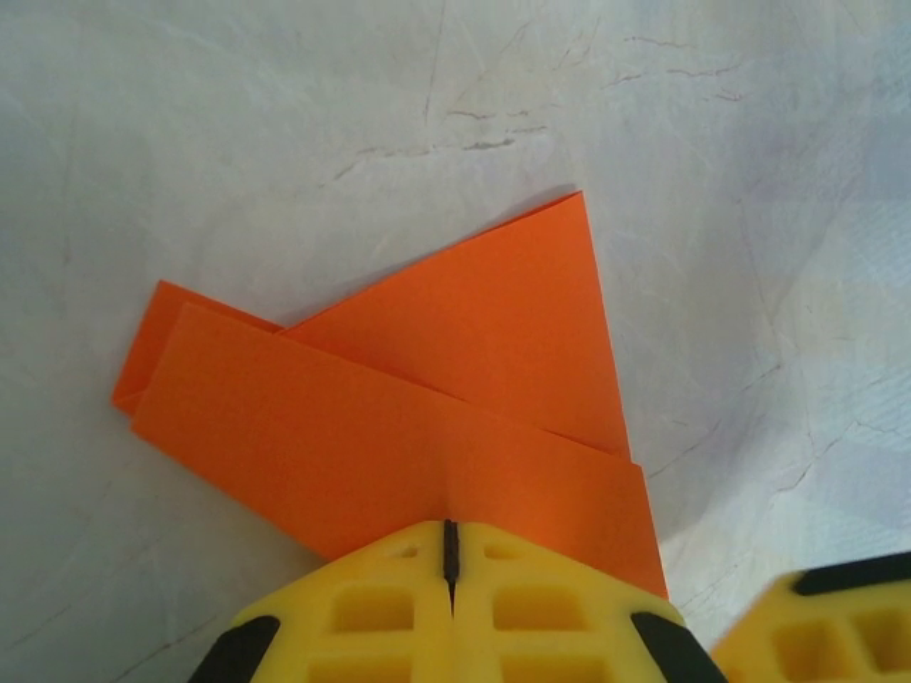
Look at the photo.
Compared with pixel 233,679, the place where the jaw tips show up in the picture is higher.
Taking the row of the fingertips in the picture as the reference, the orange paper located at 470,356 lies above it.
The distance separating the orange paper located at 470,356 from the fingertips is 3.3 centimeters.
